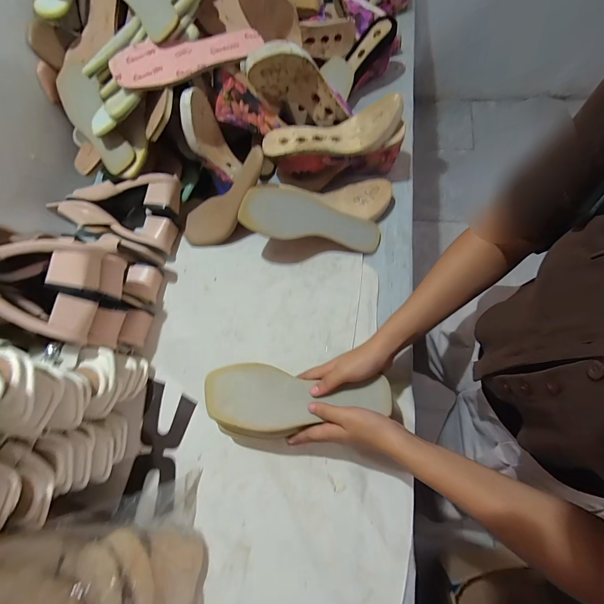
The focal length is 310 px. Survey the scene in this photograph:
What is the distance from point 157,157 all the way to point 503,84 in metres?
1.636

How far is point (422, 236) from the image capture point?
134.2 cm

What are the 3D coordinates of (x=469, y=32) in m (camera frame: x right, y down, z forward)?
(0.679, -1.094, 1.261)

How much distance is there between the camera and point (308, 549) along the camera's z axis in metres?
0.420

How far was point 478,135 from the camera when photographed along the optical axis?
4.640 feet

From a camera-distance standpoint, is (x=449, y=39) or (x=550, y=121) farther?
(x=550, y=121)

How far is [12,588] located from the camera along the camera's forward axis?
0.274m

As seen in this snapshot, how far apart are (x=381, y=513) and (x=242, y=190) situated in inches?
21.41

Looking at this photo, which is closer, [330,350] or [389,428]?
[389,428]

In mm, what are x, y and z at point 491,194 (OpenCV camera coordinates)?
(826, -466, 1352)

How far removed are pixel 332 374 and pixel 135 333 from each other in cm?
34.9

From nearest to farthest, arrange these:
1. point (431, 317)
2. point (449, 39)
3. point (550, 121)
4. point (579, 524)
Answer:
point (579, 524) → point (431, 317) → point (449, 39) → point (550, 121)

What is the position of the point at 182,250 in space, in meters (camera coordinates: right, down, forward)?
(-0.232, -0.099, 0.600)

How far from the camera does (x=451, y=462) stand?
0.325m

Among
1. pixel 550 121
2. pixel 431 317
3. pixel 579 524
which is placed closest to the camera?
pixel 579 524

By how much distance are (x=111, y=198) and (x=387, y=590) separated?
73.6 cm

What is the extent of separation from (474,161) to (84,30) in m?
1.430

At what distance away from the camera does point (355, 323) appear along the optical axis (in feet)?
1.717

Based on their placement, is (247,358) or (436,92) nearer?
(247,358)

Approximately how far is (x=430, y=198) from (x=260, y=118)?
3.624 ft

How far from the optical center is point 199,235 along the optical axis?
1.922 ft

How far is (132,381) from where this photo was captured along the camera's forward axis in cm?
51.6

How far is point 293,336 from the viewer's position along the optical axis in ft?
1.735
